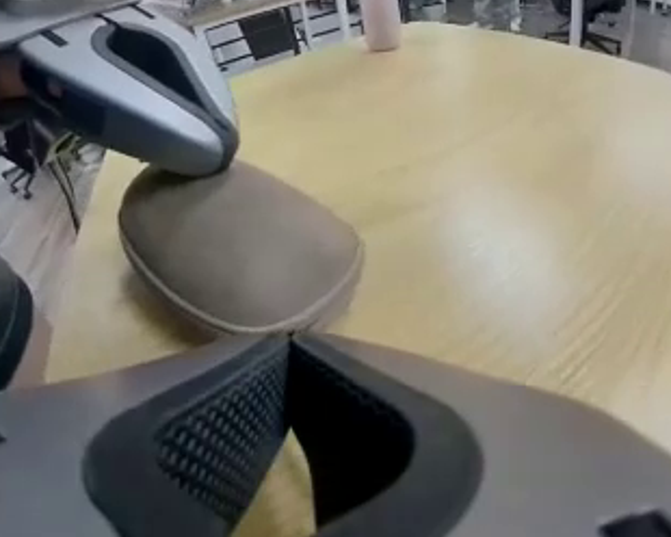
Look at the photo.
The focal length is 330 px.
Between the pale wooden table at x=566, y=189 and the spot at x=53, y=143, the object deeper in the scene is the pale wooden table at x=566, y=189.
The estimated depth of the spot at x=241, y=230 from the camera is one hundred thirty-two millimetres.
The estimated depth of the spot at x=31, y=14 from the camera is seventy-nine millimetres.
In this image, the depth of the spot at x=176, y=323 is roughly one hundred seventy millimetres.
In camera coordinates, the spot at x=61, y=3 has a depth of eighty-eight millimetres.
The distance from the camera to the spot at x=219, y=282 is one hundred twenty-eight millimetres.
